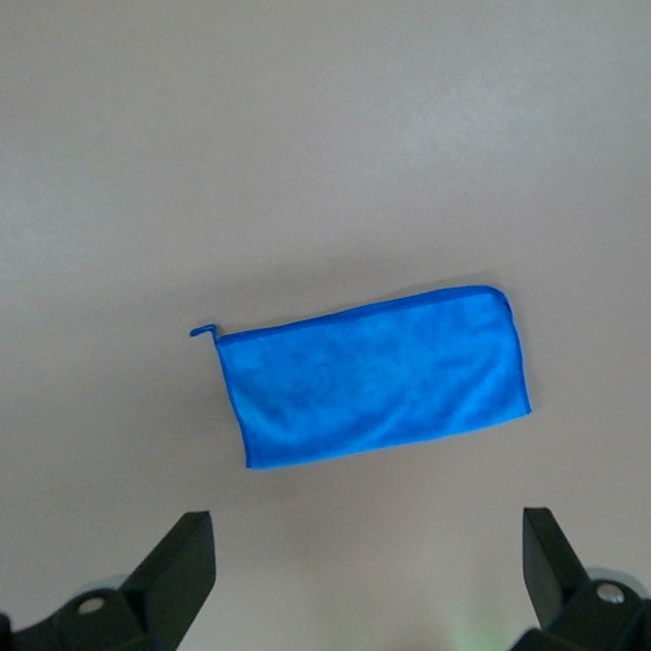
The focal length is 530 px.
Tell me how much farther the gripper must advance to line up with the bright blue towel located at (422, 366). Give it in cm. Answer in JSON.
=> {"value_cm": 36.3}
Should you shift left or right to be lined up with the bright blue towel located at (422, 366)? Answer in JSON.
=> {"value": "right"}
